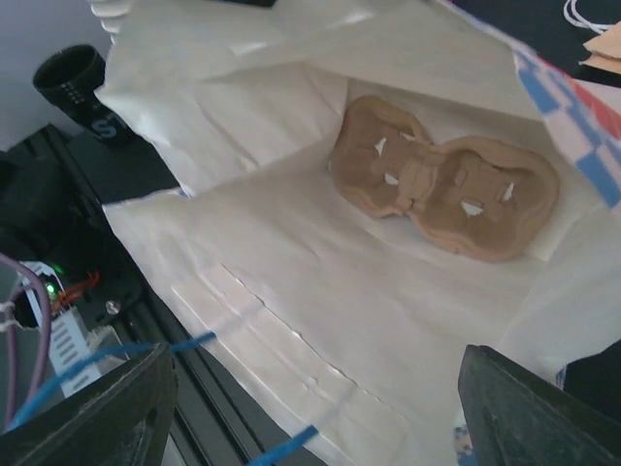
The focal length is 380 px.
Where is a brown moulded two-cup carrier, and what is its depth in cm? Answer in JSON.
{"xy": [479, 194], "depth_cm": 34.0}
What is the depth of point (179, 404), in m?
0.348
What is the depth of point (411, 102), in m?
0.357
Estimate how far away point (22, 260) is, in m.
0.366
